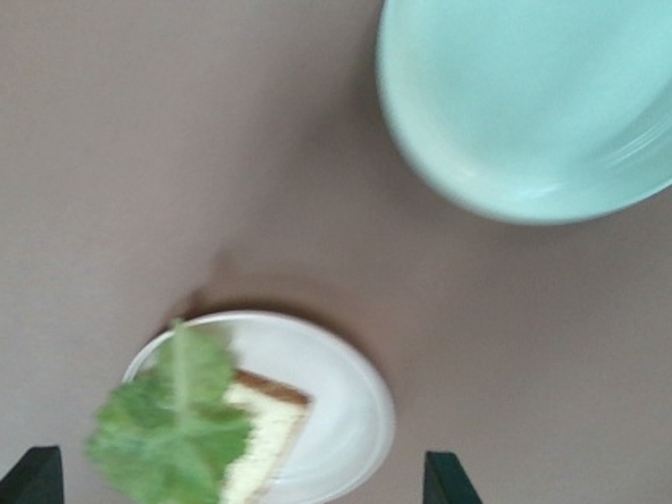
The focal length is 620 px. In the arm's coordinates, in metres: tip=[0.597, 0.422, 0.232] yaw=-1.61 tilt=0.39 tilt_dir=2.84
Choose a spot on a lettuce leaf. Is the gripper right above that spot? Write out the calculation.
Lettuce leaf: pixel (170, 420)
Spot straight below the gripper: (308, 153)
Error right in the image ≈ -0.087 m
Error up in the image ≈ -0.170 m
Image right, in the arm's axes = (cos(yaw), sin(yaw)) = (cos(-1.61), sin(-1.61)) = (-0.039, -0.999)
Image up, in the arm's axes = (-sin(yaw), cos(yaw)) = (0.999, -0.039)
Move = error right × image right + error up × image up = -0.087 × (-0.039, -0.999) + (-0.170) × (0.999, -0.039) = (-0.166, 0.094) m
Goal = tip + move = (0.597, 0.422) + (-0.166, 0.094) = (0.431, 0.516) m
Distance to move = √((-0.166)² + 0.094²) = 0.191 m
Lined up (within 0.02 m)? 0.191 ≥ 0.02, so no
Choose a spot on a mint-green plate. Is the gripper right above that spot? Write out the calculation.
Mint-green plate: pixel (587, 22)
Spot straight below the gripper: (308, 153)
Error right in the image ≈ 0.145 m
Error up in the image ≈ 0.079 m
Image right, in the arm's axes = (cos(yaw), sin(yaw)) = (cos(-1.61), sin(-1.61)) = (-0.039, -0.999)
Image up, in the arm's axes = (-sin(yaw), cos(yaw)) = (0.999, -0.039)
Move = error right × image right + error up × image up = 0.145 × (-0.039, -0.999) + 0.079 × (0.999, -0.039) = (0.073, -0.148) m
Goal = tip + move = (0.597, 0.422) + (0.073, -0.148) = (0.670, 0.274) m
Distance to move = √(0.073² + (-0.148)²) = 0.165 m
Lined up (within 0.02 m)? 0.165 ≥ 0.02, so no
